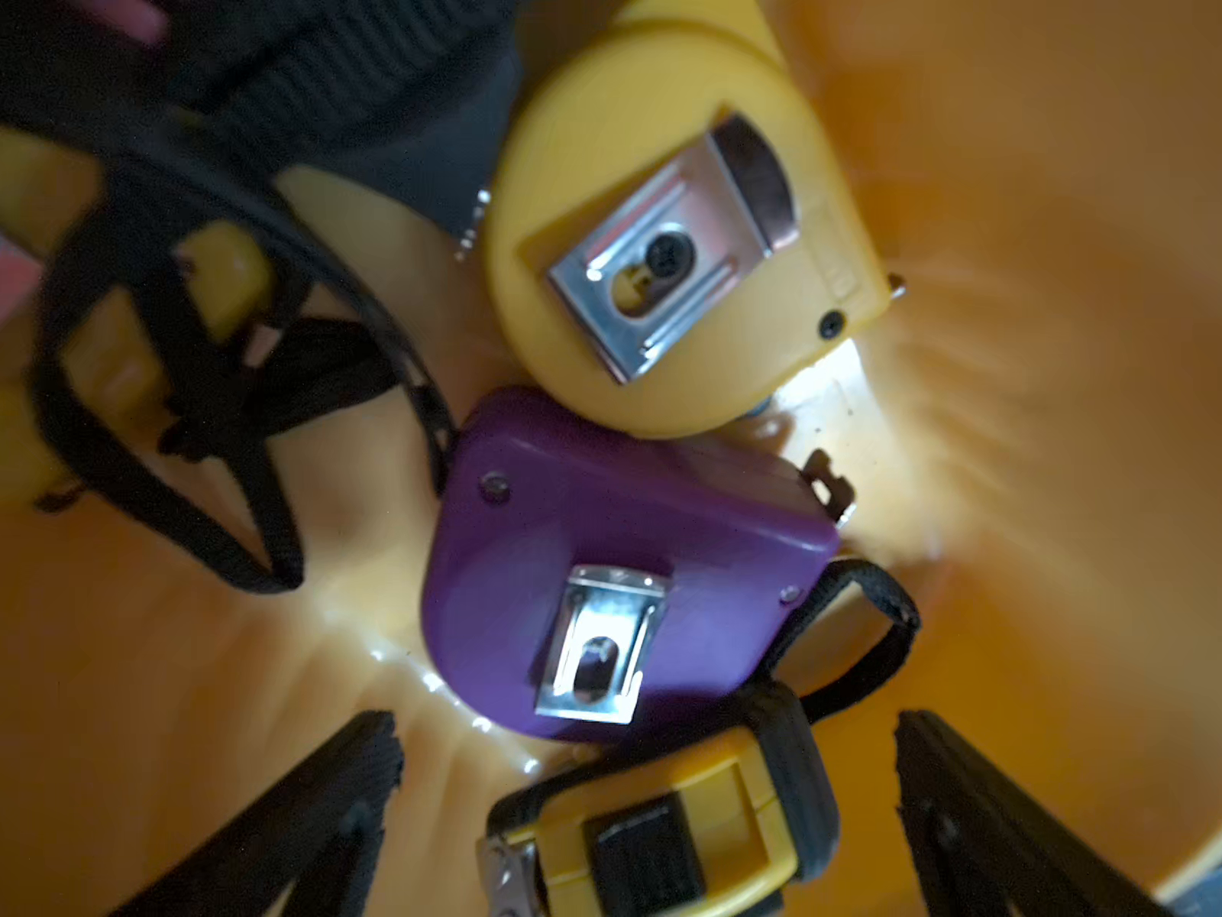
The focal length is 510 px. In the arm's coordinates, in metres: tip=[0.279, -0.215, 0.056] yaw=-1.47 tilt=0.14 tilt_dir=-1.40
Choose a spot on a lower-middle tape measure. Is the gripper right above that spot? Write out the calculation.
Lower-middle tape measure: at (653, 833)
Going straight down, the gripper lands at: (629, 702)
Gap right in the picture ≈ 0.002 m
Gap up in the picture ≈ -0.015 m
Picture right, in the arm's axes = (cos(yaw), sin(yaw)) = (cos(-1.47), sin(-1.47)) = (0.101, -0.995)
Picture up, in the arm's axes = (-sin(yaw), cos(yaw)) = (0.995, 0.101)
Move = gap right × picture right + gap up × picture up = 0.002 × (0.101, -0.995) + (-0.015) × (0.995, 0.101) = (-0.015, -0.004) m
New position = tip + move = (0.279, -0.215) + (-0.015, -0.004) = (0.264, -0.219) m
Distance to move = √((-0.015)² + (-0.004)²) = 0.016 m
Lined up (within 0.02 m)? 0.016 < 0.02, so yes
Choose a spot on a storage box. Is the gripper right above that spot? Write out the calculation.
Storage box: at (1087, 399)
Going straight down, the gripper lands at: (629, 702)
Gap right in the picture ≈ 0.069 m
Gap up in the picture ≈ 0.058 m
Picture right, in the arm's axes = (cos(yaw), sin(yaw)) = (cos(-1.47), sin(-1.47)) = (0.101, -0.995)
Picture up, in the arm's axes = (-sin(yaw), cos(yaw)) = (0.995, 0.101)
Move = gap right × picture right + gap up × picture up = 0.069 × (0.101, -0.995) + 0.058 × (0.995, 0.101) = (0.065, -0.063) m
New position = tip + move = (0.279, -0.215) + (0.065, -0.063) = (0.344, -0.278) m
Distance to move = √(0.065² + (-0.063)²) = 0.091 m
Lined up (within 0.02 m)? 0.091 ≥ 0.02, so no
